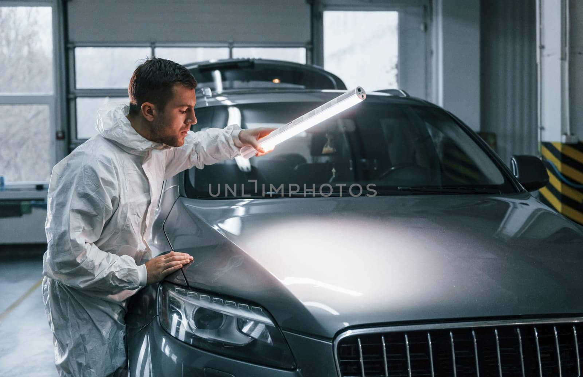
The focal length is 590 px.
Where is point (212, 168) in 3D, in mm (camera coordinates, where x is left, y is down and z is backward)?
(332, -83, -2510)

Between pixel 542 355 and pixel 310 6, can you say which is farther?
pixel 310 6

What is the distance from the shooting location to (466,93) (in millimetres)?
8977

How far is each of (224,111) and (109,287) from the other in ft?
3.83

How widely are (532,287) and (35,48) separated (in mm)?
8103

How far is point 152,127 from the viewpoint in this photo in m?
1.90

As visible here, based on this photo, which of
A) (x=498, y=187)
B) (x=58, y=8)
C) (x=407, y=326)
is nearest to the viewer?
(x=407, y=326)

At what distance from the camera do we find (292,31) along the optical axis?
848cm

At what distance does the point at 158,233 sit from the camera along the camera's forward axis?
2.16m

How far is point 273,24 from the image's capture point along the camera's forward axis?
847 cm

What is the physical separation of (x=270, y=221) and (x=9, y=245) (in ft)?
24.4

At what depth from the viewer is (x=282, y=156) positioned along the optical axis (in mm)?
2809

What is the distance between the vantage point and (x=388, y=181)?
266cm

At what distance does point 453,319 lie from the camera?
1493mm

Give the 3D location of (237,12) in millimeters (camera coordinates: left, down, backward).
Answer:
(773, -2491, -8430)

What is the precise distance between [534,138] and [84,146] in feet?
28.7

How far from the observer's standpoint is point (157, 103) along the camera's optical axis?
1.88m

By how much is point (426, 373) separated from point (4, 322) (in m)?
3.97

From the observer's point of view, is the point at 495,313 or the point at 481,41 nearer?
the point at 495,313

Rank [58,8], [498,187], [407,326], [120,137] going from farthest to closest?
[58,8]
[498,187]
[120,137]
[407,326]

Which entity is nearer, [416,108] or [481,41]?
[416,108]

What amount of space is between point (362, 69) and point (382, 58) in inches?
16.9

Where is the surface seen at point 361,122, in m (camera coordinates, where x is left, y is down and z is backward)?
(-0.35, -0.33, -3.01)
